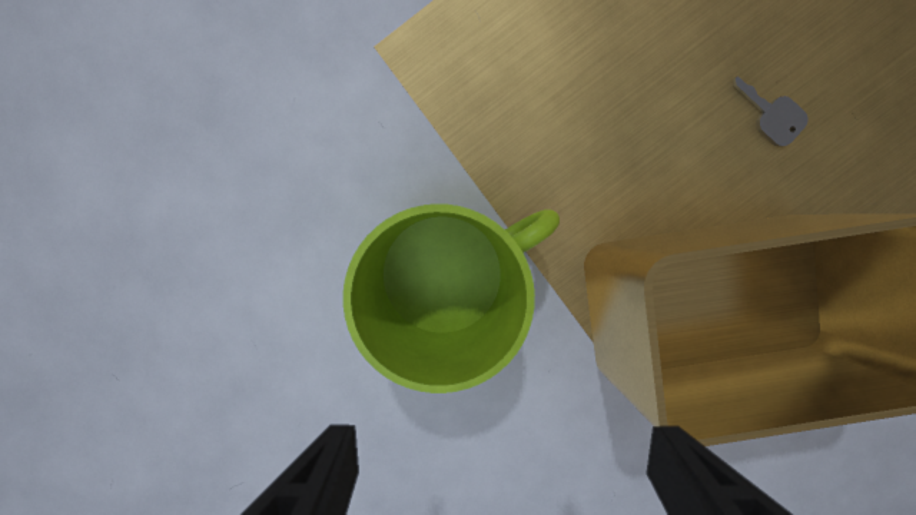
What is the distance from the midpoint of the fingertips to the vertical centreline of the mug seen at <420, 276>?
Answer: 3 centimeters.
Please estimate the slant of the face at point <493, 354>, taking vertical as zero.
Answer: 1°.
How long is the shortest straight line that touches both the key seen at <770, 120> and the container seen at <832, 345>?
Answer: 5 centimeters.
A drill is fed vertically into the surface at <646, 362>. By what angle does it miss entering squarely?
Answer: 88°.
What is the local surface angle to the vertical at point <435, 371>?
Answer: 1°.
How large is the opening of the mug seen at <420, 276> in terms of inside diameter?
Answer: 8 centimeters.
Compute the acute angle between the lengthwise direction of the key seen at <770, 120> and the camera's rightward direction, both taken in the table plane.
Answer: 40°.
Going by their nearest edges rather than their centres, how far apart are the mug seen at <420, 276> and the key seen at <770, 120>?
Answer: 16 centimeters.
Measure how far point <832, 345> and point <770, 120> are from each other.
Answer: 15 centimeters.
